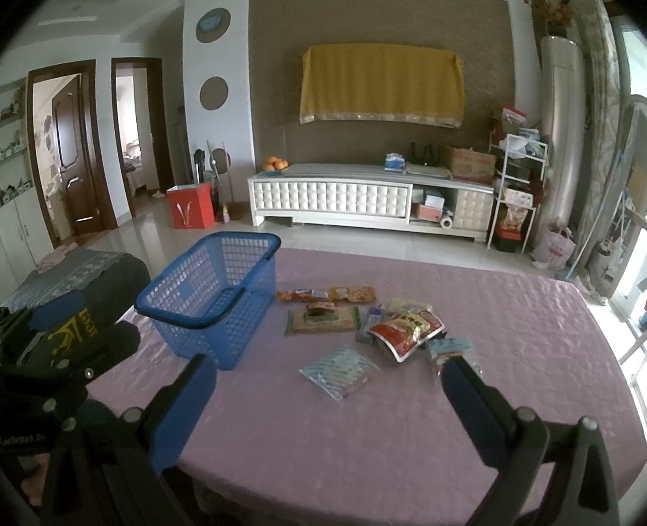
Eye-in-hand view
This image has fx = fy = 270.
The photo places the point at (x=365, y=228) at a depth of 187 cm.
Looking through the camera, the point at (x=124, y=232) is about 221 cm away.
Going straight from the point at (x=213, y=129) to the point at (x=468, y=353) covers 239 cm.
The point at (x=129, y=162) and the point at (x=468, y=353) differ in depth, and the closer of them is the point at (x=468, y=353).
